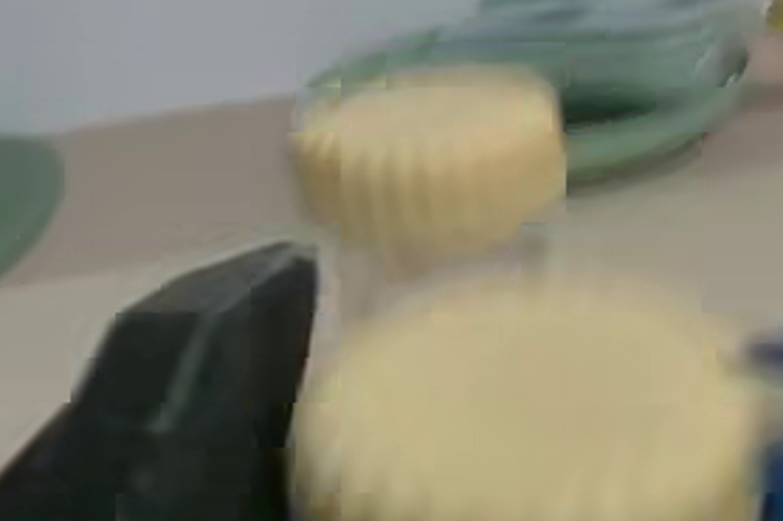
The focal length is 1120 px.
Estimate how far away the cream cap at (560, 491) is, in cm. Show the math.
Actual span ~ 3.5 cm
Edges: (297, 491), (756, 491)
Span in pixels = 756 - 297 = 459 px
Depth = focal length * actual span / span in pixels = 1120 * 3.5 / 459 = 8.5 cm
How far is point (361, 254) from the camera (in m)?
0.129
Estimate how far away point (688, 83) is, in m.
0.425
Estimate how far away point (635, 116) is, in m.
0.423
